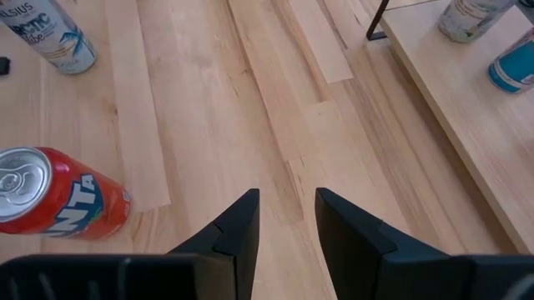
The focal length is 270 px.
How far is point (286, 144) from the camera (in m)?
0.34
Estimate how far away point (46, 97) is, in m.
0.35
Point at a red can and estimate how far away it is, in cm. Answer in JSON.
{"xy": [62, 201], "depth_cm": 19.4}
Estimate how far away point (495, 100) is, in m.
0.32
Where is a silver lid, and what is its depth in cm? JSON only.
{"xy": [25, 162], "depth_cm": 19.0}
